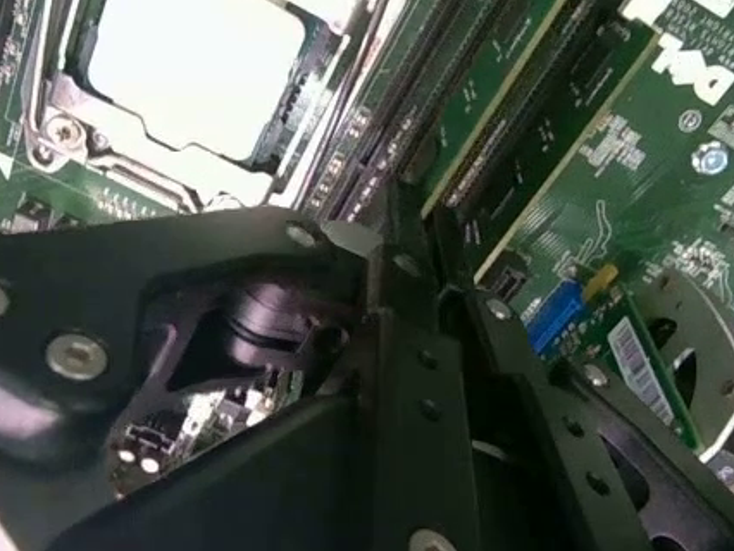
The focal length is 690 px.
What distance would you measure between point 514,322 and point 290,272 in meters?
0.046

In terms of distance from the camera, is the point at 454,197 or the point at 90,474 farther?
the point at 454,197

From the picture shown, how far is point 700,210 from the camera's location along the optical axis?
0.571 ft

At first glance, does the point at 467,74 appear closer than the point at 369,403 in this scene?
No

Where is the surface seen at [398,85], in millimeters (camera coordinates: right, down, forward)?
(8, -45, 161)

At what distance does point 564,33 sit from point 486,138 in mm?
29

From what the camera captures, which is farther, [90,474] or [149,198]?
[149,198]

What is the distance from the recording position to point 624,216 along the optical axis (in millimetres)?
176

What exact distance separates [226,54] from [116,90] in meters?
0.029

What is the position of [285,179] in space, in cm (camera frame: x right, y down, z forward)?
(-2.1, -2.4, 17.4)

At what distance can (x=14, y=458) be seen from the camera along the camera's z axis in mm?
69

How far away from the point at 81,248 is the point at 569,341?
0.421 ft

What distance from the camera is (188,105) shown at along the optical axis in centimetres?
16.2

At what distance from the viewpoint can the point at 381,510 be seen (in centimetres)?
6.8

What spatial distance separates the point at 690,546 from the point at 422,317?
52 mm

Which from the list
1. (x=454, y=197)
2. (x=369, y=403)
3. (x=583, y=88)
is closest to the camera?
(x=369, y=403)

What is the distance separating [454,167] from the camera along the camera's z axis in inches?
6.20

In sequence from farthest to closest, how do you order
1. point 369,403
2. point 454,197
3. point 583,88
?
point 454,197 > point 583,88 > point 369,403

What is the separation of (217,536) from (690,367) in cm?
11.0

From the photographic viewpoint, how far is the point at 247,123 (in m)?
0.164

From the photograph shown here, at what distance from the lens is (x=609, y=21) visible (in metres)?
0.142

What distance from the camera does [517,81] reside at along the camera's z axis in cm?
15.6

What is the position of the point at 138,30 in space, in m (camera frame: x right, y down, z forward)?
(-0.052, -0.056, 0.153)
